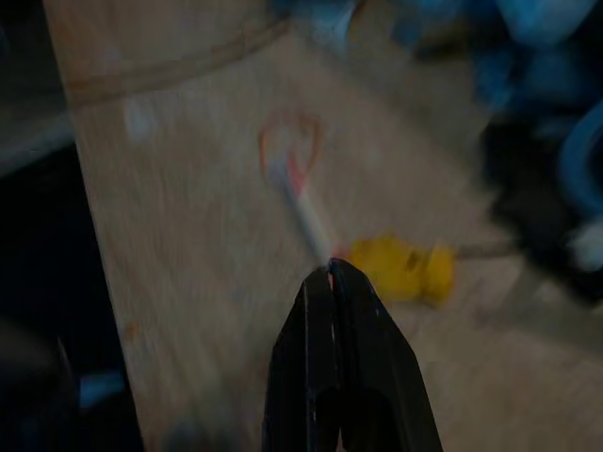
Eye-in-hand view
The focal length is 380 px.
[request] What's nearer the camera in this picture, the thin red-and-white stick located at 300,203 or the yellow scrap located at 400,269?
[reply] the yellow scrap
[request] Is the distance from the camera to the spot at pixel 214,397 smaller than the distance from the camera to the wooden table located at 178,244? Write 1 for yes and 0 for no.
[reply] 1
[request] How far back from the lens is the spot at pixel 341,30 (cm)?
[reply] 28.0 cm
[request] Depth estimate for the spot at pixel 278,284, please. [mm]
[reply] 164 mm
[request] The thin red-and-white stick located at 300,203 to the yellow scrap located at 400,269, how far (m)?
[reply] 0.061 m
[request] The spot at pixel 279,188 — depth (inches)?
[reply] 7.9 in
